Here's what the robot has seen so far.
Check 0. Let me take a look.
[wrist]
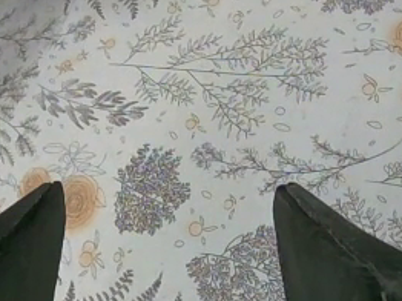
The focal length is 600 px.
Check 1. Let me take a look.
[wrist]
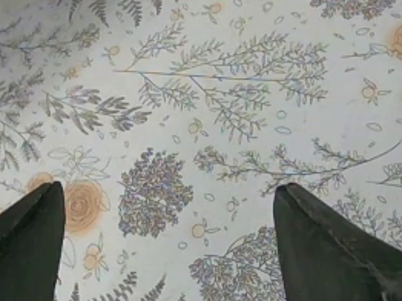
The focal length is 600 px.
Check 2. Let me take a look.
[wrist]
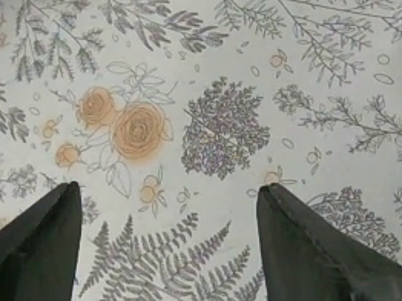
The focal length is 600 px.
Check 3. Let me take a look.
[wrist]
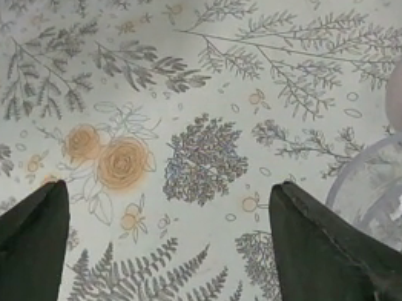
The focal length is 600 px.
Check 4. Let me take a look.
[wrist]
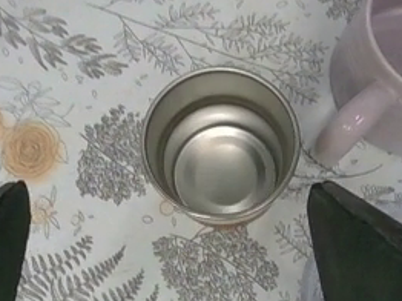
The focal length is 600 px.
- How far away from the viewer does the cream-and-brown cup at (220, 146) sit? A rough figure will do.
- 36 cm
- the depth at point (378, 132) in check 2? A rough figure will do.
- 33 cm
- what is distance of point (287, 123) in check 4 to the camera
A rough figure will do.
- 30 cm
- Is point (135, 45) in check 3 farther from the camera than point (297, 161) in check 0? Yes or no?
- yes
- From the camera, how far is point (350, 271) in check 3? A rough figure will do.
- 9 cm
